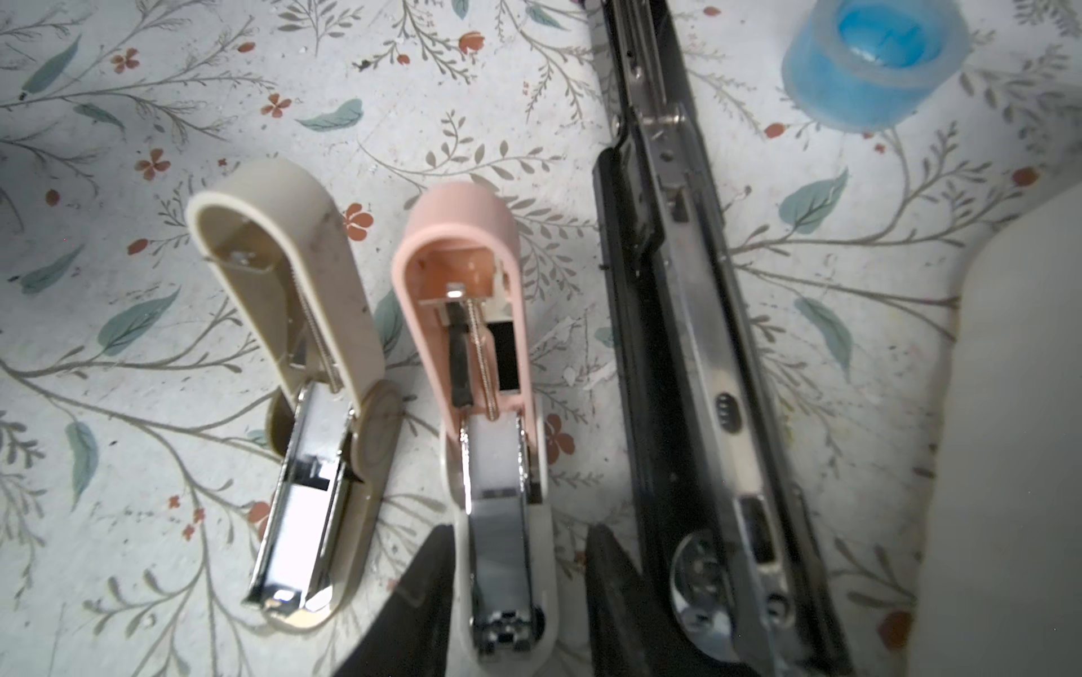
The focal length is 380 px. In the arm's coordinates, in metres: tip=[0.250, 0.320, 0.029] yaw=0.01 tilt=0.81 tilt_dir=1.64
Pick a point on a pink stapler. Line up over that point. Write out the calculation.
Pink stapler: pixel (497, 528)
Going straight down, the gripper lands at: (516, 546)
Error right in the image ≈ -0.004 m
Error up in the image ≈ 0.004 m
Image right, in the arm's axes = (cos(yaw), sin(yaw)) = (cos(0.01), sin(0.01)) = (1.000, 0.010)
Image up, in the arm's axes = (-sin(yaw), cos(yaw)) = (-0.010, 1.000)
Move = error right · image right + error up · image up = -0.004 · (1.000, 0.010) + 0.004 · (-0.010, 1.000) = (-0.004, 0.004) m
Target = tip + move = (0.250, 0.320) + (-0.004, 0.004) = (0.246, 0.324) m
Length of the move = √((-0.004)² + 0.004²) = 0.006 m
Lined up before the move (within 0.02 m)? 0.006 < 0.02, so yes
